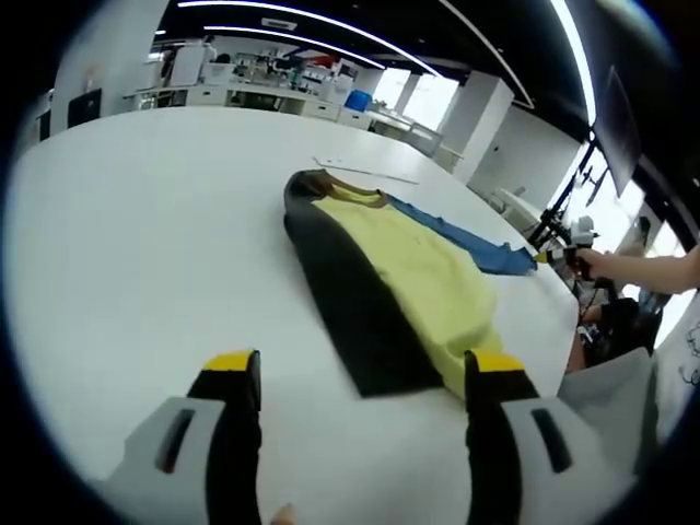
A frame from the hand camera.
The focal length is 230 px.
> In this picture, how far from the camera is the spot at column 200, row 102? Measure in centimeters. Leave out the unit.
133.5
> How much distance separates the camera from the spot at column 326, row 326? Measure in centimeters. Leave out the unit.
18.6
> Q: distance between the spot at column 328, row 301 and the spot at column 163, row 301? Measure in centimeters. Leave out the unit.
14.8
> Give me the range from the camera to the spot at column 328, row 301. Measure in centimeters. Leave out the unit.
19.7
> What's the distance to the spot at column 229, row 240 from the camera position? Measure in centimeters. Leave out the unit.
21.4
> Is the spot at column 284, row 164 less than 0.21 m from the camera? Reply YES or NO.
NO
